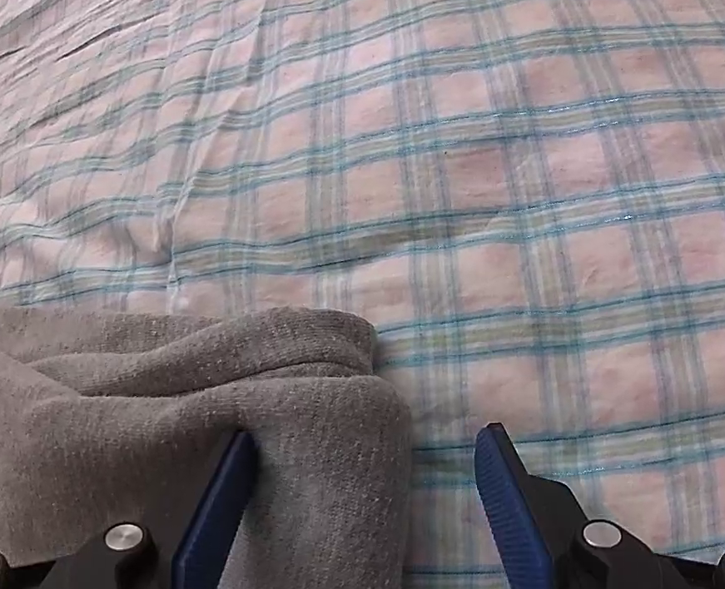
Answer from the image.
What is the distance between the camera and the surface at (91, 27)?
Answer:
around 12.0 inches
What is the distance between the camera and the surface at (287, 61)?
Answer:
around 8.2 inches
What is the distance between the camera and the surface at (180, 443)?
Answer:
around 4.5 inches
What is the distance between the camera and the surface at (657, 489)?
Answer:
around 4.2 inches
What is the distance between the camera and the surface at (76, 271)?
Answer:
around 7.9 inches
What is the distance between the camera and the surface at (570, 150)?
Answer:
around 5.8 inches
